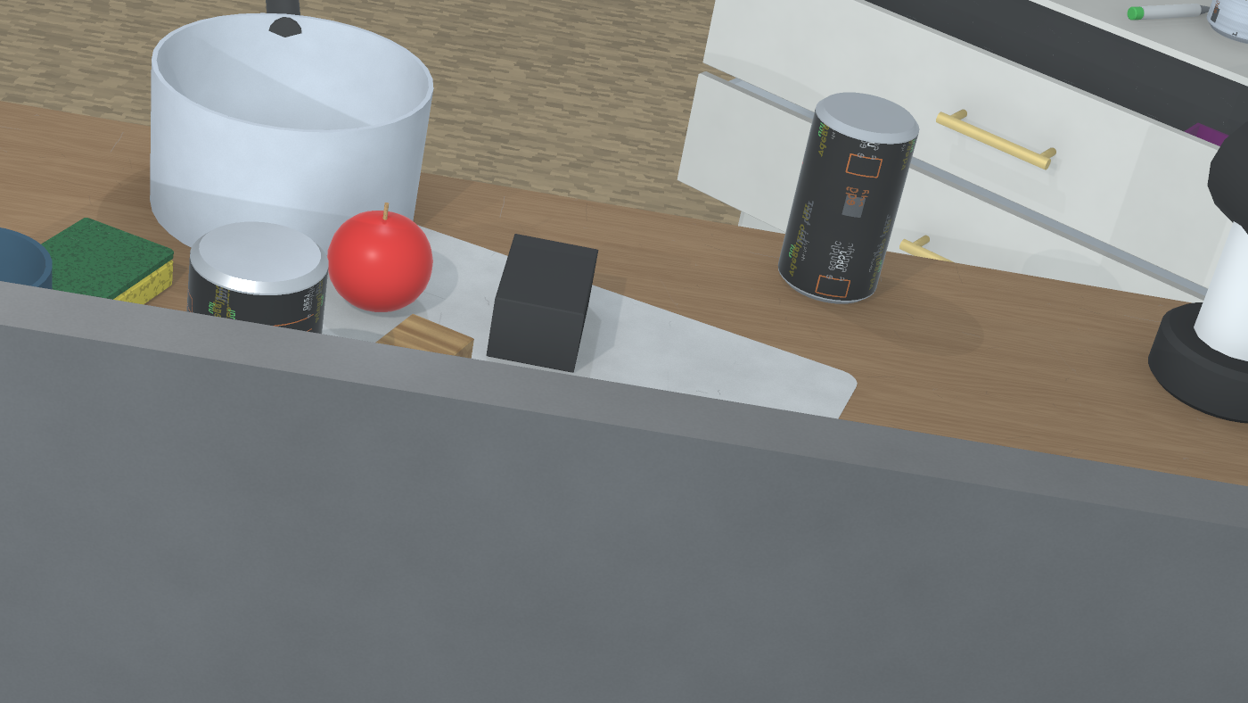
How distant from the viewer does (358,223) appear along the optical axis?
1101 millimetres

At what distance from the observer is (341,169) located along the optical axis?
1.119 metres

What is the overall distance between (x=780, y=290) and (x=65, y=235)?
1.456ft

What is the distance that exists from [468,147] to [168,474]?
244.6 cm

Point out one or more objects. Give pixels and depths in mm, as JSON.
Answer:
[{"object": "can", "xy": [847, 197], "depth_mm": 1185}]

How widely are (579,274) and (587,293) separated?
21mm

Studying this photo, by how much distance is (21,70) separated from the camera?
2883 mm

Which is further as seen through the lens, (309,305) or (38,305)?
(309,305)

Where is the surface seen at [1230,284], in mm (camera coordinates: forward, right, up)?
(1168, 371, 41)

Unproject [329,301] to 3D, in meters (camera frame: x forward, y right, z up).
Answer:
(1.127, -0.174, 0.030)

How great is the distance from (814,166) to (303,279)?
15.78 inches

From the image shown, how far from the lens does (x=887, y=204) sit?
119.4 cm

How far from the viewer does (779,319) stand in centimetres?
119.9

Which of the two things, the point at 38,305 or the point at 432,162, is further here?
the point at 432,162

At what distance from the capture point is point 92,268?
1068 millimetres

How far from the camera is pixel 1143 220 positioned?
67.18 inches

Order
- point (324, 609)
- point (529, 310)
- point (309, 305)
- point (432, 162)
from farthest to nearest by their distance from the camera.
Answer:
point (432, 162) → point (529, 310) → point (309, 305) → point (324, 609)

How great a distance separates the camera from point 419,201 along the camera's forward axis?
1.252 metres
